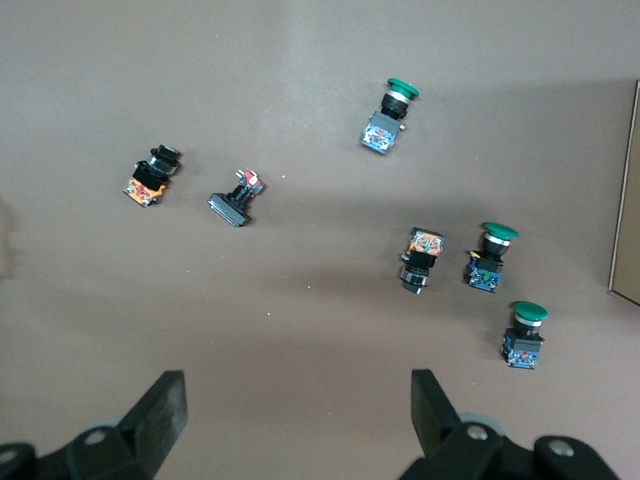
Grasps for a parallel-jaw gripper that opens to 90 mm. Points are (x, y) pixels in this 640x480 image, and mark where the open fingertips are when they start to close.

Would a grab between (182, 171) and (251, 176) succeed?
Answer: No

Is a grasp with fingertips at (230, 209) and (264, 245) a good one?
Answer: No

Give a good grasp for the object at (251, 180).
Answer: [[231, 165], [256, 228]]

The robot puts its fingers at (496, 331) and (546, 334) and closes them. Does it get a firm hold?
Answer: Yes

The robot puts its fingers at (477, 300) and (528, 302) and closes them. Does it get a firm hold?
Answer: No

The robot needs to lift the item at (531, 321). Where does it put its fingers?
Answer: [[498, 329], [545, 336]]

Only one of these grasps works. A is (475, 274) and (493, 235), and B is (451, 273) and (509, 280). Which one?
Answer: B

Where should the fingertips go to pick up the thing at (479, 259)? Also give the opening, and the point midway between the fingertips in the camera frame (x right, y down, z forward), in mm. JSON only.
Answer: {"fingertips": [[461, 248], [507, 260]], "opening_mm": 59, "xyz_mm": [198, 16, 472]}

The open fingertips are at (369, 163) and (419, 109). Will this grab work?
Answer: Yes

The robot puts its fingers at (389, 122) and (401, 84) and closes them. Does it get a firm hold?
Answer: No

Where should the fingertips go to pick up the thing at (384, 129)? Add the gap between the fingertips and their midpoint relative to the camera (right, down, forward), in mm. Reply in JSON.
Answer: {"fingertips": [[366, 108], [412, 130]], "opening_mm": 59, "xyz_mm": [78, -142, 447]}

